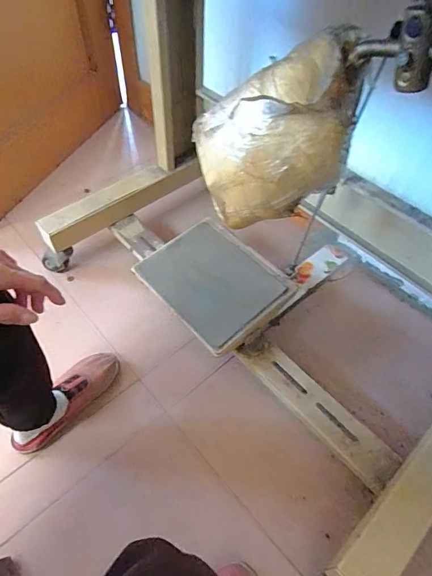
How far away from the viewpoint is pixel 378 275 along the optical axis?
39.83 inches

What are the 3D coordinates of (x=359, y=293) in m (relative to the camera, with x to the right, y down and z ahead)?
(0.354, 0.015, 0.968)

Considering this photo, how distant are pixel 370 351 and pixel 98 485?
61.6 cm

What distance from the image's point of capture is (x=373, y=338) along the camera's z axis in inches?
35.19

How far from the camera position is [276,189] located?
1.105 feet

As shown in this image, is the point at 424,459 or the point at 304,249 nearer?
the point at 424,459

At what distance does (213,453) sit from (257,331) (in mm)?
233

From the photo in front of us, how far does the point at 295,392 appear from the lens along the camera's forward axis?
70.9cm

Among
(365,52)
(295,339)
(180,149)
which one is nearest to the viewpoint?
(365,52)

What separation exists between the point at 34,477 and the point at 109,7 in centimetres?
144.6

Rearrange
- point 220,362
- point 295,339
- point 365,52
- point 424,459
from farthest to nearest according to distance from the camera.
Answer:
1. point 295,339
2. point 220,362
3. point 424,459
4. point 365,52

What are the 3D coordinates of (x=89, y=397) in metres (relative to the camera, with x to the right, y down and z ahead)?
(-0.240, 0.209, 0.745)

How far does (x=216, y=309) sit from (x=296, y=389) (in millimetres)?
208

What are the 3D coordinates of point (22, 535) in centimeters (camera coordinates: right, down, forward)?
(-30.8, 39.3, 62.1)

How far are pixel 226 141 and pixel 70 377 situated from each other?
586mm

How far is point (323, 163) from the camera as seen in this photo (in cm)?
32.6

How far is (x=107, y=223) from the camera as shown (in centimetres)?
92.4

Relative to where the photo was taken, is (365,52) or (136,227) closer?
(365,52)

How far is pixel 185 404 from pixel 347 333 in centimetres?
40.9

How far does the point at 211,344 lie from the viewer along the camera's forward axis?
27.82 inches

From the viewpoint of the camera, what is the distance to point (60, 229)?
84.8 centimetres

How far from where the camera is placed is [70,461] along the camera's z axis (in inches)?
27.38

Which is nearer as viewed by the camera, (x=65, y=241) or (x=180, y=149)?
(x=65, y=241)
